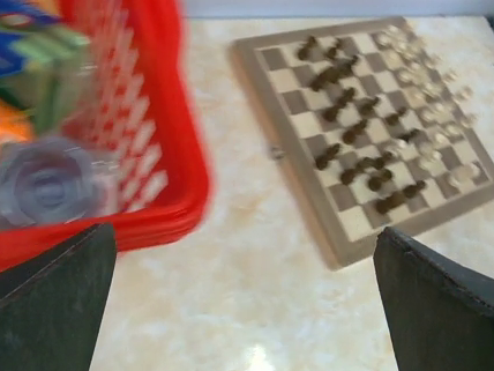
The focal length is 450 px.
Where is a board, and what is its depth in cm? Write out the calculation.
Position in the image: (396, 71)
Opposite edges: (323, 27), (420, 233)
Apparent size = sqrt((420 - 323)**2 + (233 - 27)**2) = 228 px
Actual size ~ 29.0 cm
Depth = focal length * actual size / apparent size = 450 * 29.0 / 228 = 57.2 cm
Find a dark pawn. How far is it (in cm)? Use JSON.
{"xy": [321, 162], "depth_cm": 49.8}
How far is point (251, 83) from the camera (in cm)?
54.8
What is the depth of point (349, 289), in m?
0.481
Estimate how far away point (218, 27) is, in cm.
56.9
